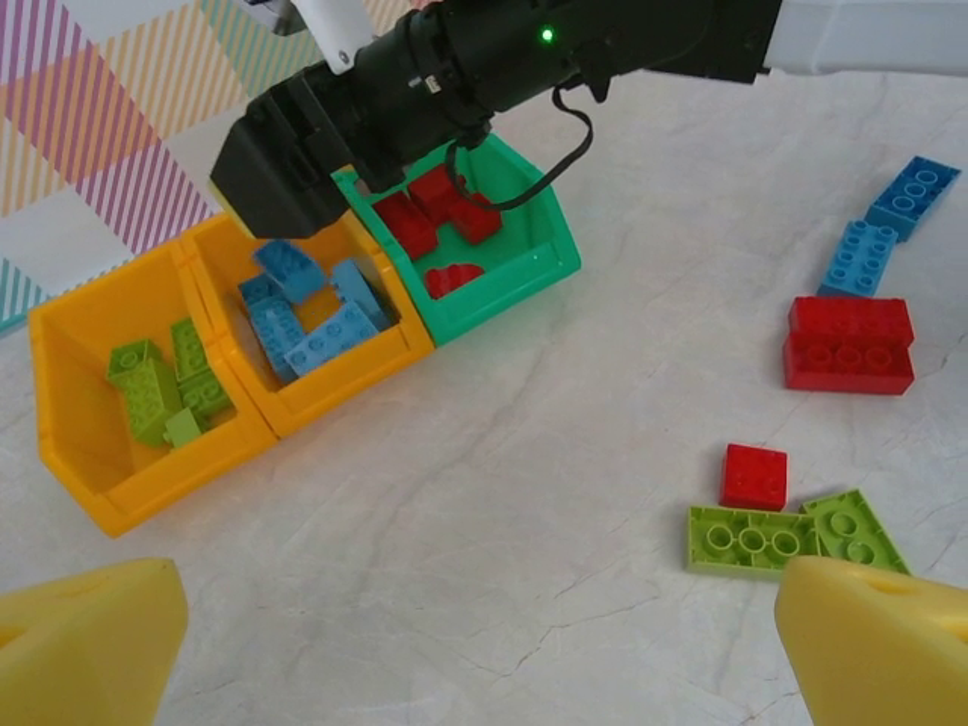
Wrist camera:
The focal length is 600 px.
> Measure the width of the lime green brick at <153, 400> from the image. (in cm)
3.7 centimeters
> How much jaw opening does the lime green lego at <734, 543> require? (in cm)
3.4 centimeters
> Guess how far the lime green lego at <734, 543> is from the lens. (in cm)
31.1 centimeters
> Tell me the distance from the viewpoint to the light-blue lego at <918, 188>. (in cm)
41.4 centimeters
